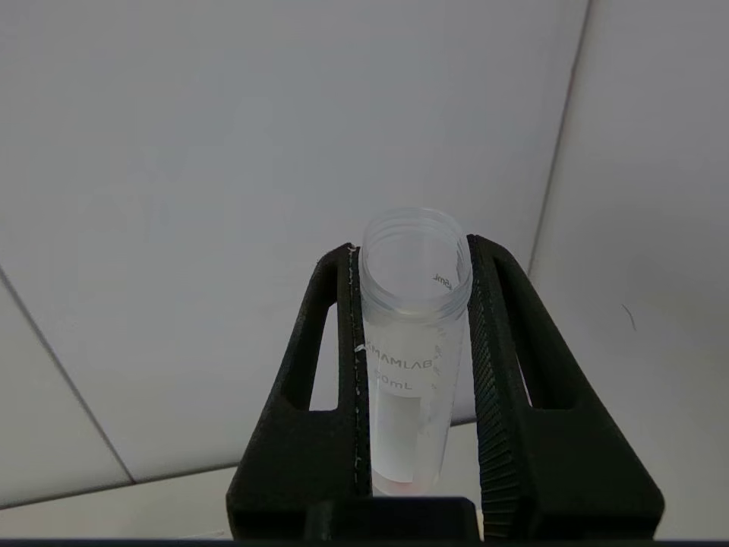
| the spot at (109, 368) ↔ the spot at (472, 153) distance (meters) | 0.33 |
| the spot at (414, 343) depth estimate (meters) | 0.15 |
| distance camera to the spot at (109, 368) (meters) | 0.41 |
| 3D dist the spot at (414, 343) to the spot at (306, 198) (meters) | 0.22 |
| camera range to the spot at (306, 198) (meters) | 0.35 |
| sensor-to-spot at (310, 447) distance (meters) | 0.10 |
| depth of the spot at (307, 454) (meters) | 0.10 |
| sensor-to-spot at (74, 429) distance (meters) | 0.44 |
